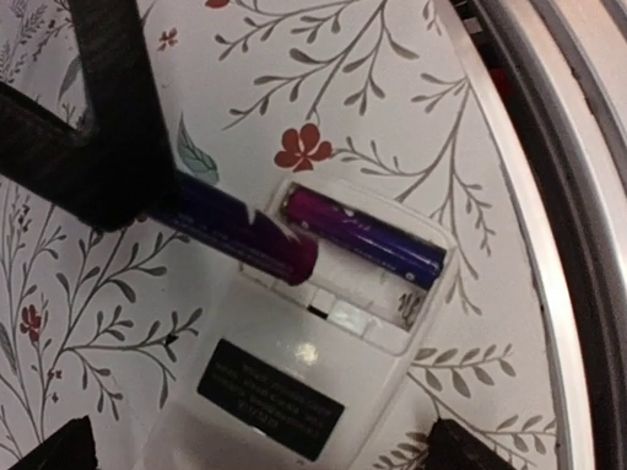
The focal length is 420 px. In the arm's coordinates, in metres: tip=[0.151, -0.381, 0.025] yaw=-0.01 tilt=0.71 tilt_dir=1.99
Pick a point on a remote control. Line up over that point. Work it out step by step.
Remote control: at (276, 411)
Where the gripper would land: (268, 441)
Offset right in the picture ≈ 0.003 m
Offset up in the picture ≈ 0.008 m
Picture right, in the arm's axes = (cos(yaw), sin(yaw)) = (cos(-0.01), sin(-0.01)) = (1.000, -0.010)
Picture up, in the arm's axes = (-sin(yaw), cos(yaw)) = (0.010, 1.000)
Move = offset right × picture right + offset up × picture up = 0.003 × (1.000, -0.010) + 0.008 × (0.010, 1.000) = (0.003, 0.008) m
Goal = tip + move = (0.151, -0.381) + (0.003, 0.008) = (0.154, -0.373) m
Distance to move = √(0.003² + 0.008²) = 0.009 m
Lined up to begin with (within 0.02 m)? 0.009 < 0.02, so yes
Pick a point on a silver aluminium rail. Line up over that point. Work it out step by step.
Silver aluminium rail: at (619, 203)
Where the gripper would land: (268, 441)
Offset right in the picture ≈ 0.103 m
Offset up in the picture ≈ 0.059 m
Picture right, in the arm's axes = (cos(yaw), sin(yaw)) = (cos(-0.01), sin(-0.01)) = (1.000, -0.010)
Picture up, in the arm's axes = (-sin(yaw), cos(yaw)) = (0.010, 1.000)
Move = offset right × picture right + offset up × picture up = 0.103 × (1.000, -0.010) + 0.059 × (0.010, 1.000) = (0.104, 0.058) m
Goal = tip + move = (0.151, -0.381) + (0.104, 0.058) = (0.255, -0.323) m
Distance to move = √(0.104² + 0.058²) = 0.119 m
Lined up to begin with (within 0.02 m)? 0.119 ≥ 0.02, so no
